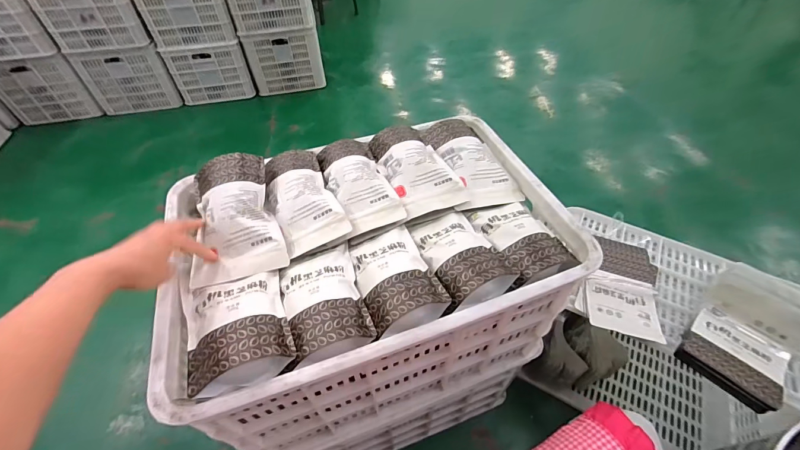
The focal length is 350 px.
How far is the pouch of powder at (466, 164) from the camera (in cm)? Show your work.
Edges: (449, 118), (492, 206)
Physical size ≈ 18.2 cm
Size in the image = sqrt((492 - 449)^2 + (206 - 118)^2) = 98 px
Distance = focal length * physical size / size in the image = 350 * 18.2 / 98 = 65.0 cm
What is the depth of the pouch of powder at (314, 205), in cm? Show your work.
Edges: (281, 152), (324, 249)
Physical size ≈ 17.4 cm
Size in the image = sqrt((324 - 281)^2 + (249 - 152)^2) = 106 px
Distance = focal length * physical size / size in the image = 350 * 17.4 / 106 = 57.5 cm
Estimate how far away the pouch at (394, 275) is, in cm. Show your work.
Edges: (380, 234), (417, 327)
Physical size ≈ 13.9 cm
Size in the image = sqrt((417 - 380)^2 + (327 - 234)^2) = 100 px
Distance = focal length * physical size / size in the image = 350 * 13.9 / 100 = 48.6 cm
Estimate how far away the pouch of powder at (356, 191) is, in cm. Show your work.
Edges: (340, 140), (380, 233)
Physical size ≈ 17.5 cm
Size in the image = sqrt((380 - 340)^2 + (233 - 140)^2) = 101 px
Distance = focal length * physical size / size in the image = 350 * 17.5 / 101 = 60.6 cm
